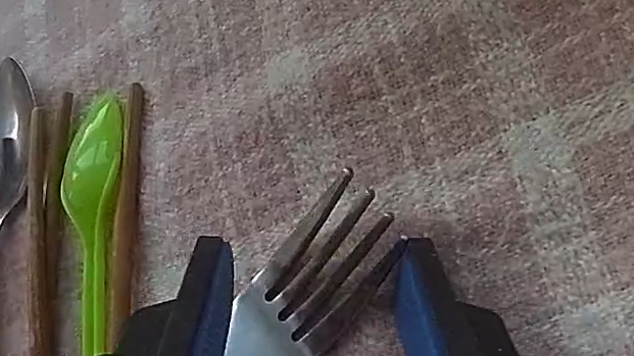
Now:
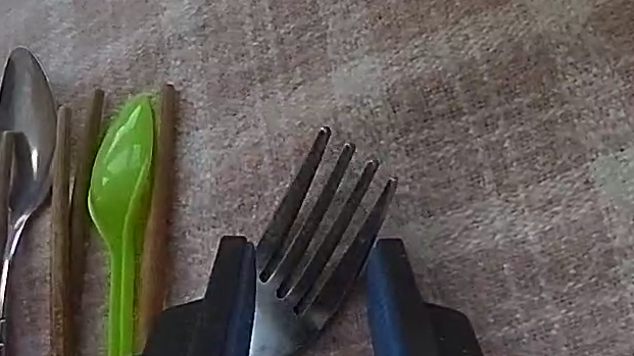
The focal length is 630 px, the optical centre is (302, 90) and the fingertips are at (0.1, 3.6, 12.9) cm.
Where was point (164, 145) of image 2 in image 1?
[132, 141]
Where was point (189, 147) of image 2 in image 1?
[146, 140]
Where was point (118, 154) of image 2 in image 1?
[87, 150]
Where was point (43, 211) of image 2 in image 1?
[22, 207]
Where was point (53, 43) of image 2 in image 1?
[29, 52]
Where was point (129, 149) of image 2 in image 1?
[96, 145]
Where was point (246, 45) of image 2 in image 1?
[193, 43]
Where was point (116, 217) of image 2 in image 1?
[88, 209]
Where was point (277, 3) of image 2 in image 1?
[219, 2]
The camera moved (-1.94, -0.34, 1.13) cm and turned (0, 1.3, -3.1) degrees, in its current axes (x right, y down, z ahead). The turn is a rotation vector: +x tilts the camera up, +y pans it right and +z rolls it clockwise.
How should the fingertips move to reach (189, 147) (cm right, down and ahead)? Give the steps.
In image 1: (146, 140)
Lens distortion: small
Without the rotation = (146, 140) rotated by (0, -1.3, 3.1) degrees = (128, 131)
Parallax in x = 128 - 189 = -61 px
Pixels from centre = 128 - 302 = -174 px
Depth = (focal length * move right - pixels from centre * move ahead) / parallax = (630 * (-1.94) - (-174) * 1.13) / (-61) = (-1222.2 - (-196.62)) / (-61) = -1025.58 / (-61) = 16.8 cm
Right of the camera = (x - centre x) * depth / focal length = (189 - 302) * 16.8 / 630 = -3.0 cm
Down from the camera = (y - centre y) * depth / focal length = (147 - 90) * 16.8 / 630 = 1.5 cm
Offset = (right, down, depth) - fingertips = (-3.0, 1.5, 16.8) - (0.1, 3.6, 12.9) = (-3.1, -2.1, 3.9) cm
Would closing now pinch that exact spot? no
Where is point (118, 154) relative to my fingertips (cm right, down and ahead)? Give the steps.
In image 1: (87, 150)
Lens distortion: too large to triangulate
Estimated depth ≈ 16.0 cm
Right of the camera = (x - centre x) * depth / focal length = (118 - 302) * 16.0 / 630 = -4.7 cm
Down from the camera = (y - centre y) * depth / focal length = (154 - 90) * 16.0 / 630 = 1.6 cm
Offset = (right, down, depth) - fingertips = (-4.7, 1.6, 16.0) - (0.1, 3.6, 12.9) = (-4.8, -2.0, 3.1) cm
Would closing now pinch that exact spot? no
